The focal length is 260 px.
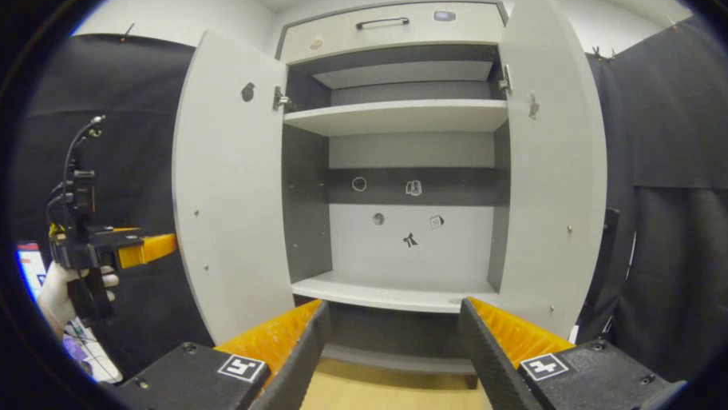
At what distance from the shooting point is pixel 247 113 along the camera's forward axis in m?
0.409

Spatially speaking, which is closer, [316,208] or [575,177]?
[575,177]

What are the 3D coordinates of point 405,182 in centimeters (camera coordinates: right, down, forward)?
(12.4, -7.6, 75.0)

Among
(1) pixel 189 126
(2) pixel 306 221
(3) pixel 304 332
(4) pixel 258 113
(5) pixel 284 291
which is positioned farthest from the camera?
(2) pixel 306 221

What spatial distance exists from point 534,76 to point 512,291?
0.385m

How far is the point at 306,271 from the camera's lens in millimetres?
681

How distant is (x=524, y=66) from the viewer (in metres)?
0.258

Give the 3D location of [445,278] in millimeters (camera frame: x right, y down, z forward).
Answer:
(256, 266, 751)

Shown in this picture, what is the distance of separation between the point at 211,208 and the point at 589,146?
482 millimetres

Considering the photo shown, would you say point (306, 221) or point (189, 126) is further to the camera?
point (306, 221)

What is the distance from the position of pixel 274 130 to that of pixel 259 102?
0.081m

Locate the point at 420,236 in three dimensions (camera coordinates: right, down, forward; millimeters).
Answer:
(171, 108, 760)

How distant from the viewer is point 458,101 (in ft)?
1.323

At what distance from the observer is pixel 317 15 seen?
1.494 feet

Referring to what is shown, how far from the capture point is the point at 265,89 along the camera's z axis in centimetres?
44.1

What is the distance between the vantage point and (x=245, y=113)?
0.406 meters

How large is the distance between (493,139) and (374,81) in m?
0.392

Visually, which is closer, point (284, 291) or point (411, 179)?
point (284, 291)

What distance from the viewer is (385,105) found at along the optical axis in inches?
17.19

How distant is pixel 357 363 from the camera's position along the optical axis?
1.952ft

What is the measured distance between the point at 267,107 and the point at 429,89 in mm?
455

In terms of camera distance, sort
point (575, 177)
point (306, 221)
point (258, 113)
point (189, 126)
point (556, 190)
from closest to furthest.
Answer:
point (575, 177) < point (556, 190) < point (189, 126) < point (258, 113) < point (306, 221)

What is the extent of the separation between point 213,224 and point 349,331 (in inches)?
21.75
